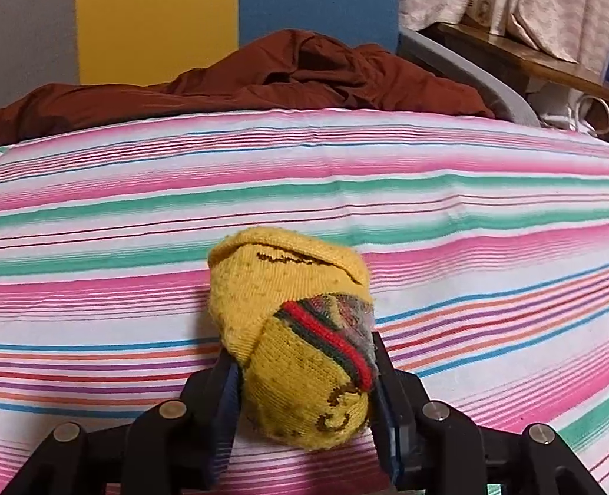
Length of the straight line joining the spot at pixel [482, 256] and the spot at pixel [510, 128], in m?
~0.223 meters
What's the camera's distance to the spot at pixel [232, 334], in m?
~0.095 meters
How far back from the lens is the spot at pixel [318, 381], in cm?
~8.0 centimeters
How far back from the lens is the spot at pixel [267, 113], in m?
~0.294 meters
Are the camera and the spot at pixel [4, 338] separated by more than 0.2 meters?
No
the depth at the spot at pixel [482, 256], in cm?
~18.0 centimeters
